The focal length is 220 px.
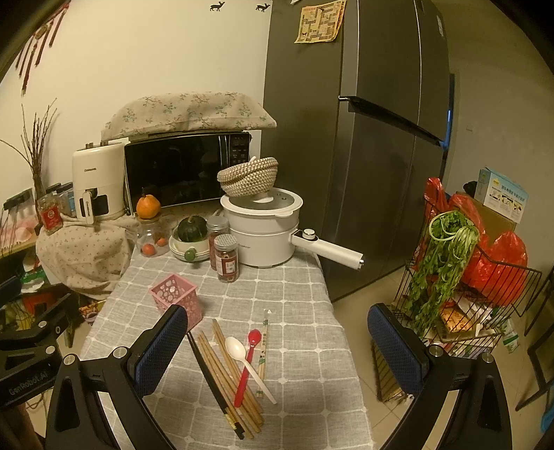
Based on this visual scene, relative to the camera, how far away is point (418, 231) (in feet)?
3.530

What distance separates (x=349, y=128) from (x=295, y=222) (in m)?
0.318

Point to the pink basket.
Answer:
(175, 295)

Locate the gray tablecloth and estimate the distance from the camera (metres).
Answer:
[294, 312], 0.461 metres

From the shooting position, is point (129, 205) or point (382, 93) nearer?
point (382, 93)

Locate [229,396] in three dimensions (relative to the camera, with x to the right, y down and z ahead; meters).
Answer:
(-0.081, 0.281, 0.266)

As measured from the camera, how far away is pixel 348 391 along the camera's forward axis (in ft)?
0.910

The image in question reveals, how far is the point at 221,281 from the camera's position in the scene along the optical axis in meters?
0.544

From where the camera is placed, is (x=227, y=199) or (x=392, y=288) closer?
(x=227, y=199)

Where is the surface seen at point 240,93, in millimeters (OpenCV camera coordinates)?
(-123, -451, 632)

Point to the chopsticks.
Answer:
(221, 371)

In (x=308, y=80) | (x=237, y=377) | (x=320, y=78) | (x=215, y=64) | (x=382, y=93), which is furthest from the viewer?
(x=215, y=64)

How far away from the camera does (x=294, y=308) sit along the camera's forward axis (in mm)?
473

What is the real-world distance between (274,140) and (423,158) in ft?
2.333

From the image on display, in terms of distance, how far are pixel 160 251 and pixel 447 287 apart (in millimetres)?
764

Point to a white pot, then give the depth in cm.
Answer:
(263, 239), 55.6 cm

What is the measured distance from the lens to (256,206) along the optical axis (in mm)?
573

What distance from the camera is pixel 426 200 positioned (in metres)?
0.436

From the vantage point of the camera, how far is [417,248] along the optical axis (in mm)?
487

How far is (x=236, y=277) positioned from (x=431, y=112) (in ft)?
3.559

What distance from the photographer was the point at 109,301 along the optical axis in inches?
16.17
